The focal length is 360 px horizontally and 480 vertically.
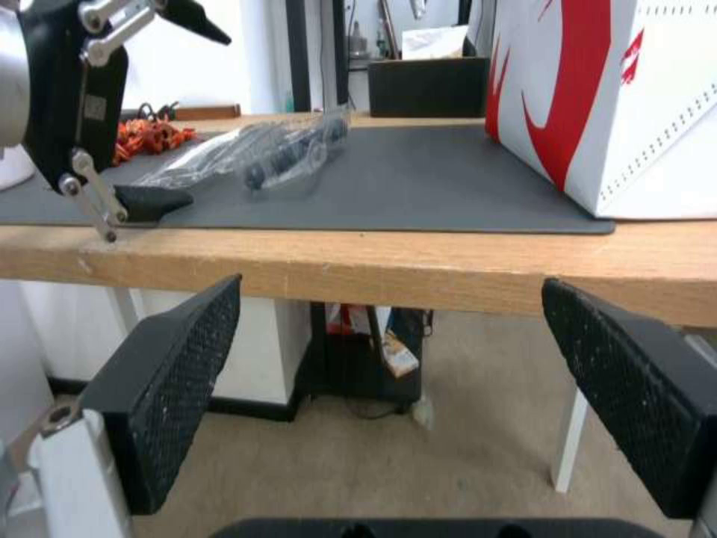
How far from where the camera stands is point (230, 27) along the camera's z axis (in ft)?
2.72

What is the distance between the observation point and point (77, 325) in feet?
4.09

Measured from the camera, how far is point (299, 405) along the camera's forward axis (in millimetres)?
1244

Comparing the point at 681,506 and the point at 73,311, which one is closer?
the point at 681,506

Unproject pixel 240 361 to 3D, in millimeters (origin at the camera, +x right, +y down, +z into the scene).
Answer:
(-384, 216, 1164)

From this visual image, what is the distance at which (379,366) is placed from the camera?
4.198 feet

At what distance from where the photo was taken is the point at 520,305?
20.9 centimetres

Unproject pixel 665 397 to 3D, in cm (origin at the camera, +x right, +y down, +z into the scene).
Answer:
(6.2, 1.9, 7.2)

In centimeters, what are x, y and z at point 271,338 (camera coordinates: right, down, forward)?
(-26.9, 15.4, 110.9)

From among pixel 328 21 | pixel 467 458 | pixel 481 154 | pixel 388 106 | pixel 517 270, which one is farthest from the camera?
pixel 328 21

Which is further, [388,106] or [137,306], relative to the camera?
[137,306]

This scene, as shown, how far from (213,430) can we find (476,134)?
1.07 metres

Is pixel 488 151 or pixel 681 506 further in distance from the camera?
pixel 488 151

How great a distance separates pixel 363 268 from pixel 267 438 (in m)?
1.05

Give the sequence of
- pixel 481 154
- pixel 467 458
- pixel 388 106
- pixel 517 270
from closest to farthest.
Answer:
pixel 517 270 → pixel 481 154 → pixel 388 106 → pixel 467 458

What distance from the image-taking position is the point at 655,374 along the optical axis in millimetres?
76

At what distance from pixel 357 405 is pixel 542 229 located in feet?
3.49

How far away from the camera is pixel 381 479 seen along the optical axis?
1021mm

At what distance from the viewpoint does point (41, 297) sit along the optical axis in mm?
1241

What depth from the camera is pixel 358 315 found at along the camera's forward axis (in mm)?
1308

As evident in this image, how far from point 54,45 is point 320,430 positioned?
42.55 inches

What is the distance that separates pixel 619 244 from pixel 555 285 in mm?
150

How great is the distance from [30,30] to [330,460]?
40.75 inches
